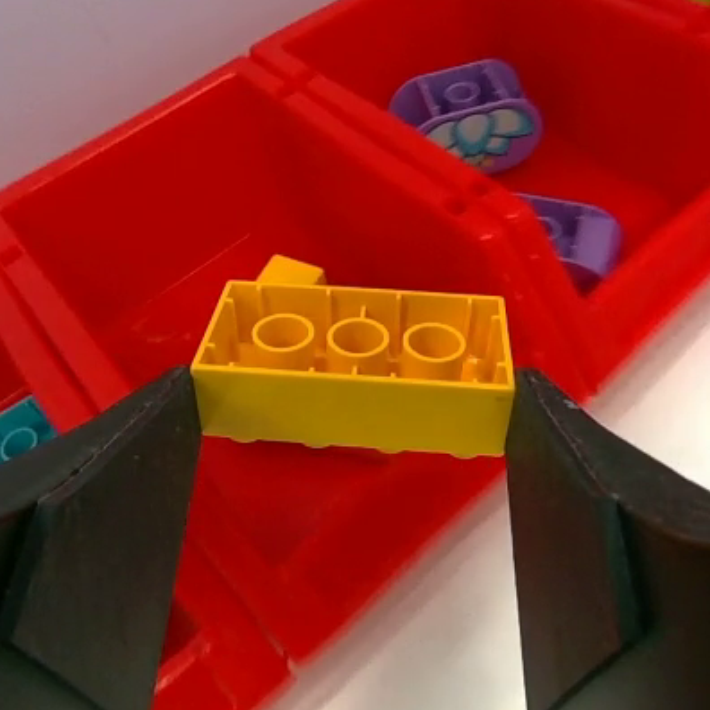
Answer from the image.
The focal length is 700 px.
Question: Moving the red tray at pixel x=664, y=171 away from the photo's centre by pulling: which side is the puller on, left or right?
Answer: right

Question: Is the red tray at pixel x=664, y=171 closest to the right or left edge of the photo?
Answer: right

